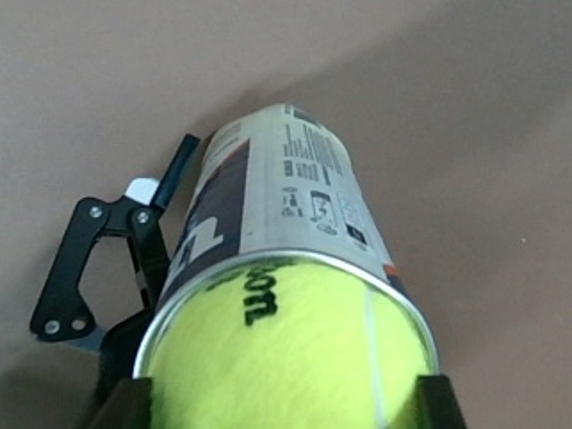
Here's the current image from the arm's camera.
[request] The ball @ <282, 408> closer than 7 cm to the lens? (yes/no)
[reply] no
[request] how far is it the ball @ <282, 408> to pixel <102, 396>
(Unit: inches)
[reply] roughly 6.4 in
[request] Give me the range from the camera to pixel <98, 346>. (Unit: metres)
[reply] roughly 0.292 m
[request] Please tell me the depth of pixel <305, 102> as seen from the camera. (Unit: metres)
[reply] roughly 0.357 m
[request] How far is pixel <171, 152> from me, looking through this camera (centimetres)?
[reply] roughly 36.3 cm
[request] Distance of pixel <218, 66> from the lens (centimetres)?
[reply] roughly 34.9 cm
